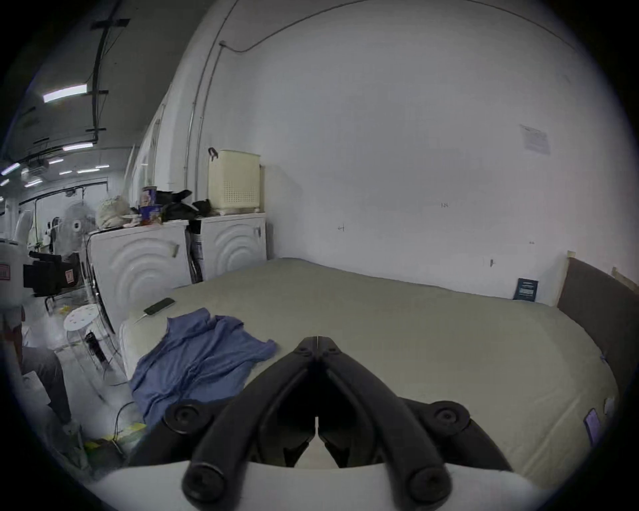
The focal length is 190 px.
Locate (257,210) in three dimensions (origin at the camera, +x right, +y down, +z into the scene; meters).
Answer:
(-0.509, -0.373, 1.477)

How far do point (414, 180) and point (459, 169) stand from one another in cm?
28.0

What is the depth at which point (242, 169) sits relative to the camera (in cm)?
128.3

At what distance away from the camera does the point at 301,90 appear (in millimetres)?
1166

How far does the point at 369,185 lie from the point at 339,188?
0.690 feet

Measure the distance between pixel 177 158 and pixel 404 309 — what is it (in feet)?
7.15

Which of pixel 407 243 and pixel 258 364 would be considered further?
pixel 407 243

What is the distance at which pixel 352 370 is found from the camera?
0.238 feet

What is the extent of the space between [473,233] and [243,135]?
2.11m

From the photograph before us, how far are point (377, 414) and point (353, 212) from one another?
1.20 meters

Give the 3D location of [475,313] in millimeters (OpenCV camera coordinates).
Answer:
(684, 252, 623)

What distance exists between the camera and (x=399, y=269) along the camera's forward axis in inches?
42.57

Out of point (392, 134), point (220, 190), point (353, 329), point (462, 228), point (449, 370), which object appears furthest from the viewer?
point (220, 190)

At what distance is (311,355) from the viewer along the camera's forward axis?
0.09m

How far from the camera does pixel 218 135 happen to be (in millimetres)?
1630

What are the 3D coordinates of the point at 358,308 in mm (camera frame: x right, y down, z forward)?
(156, 209, 723)

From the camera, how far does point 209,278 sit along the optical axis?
104.1 cm

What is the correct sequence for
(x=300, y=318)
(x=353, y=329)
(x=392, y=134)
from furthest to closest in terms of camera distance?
(x=392, y=134), (x=300, y=318), (x=353, y=329)

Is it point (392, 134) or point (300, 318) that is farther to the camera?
point (392, 134)

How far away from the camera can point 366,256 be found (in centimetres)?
118.2

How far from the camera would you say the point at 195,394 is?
28.5 centimetres

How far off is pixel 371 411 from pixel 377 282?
1.01 metres

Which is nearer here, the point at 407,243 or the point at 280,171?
the point at 407,243
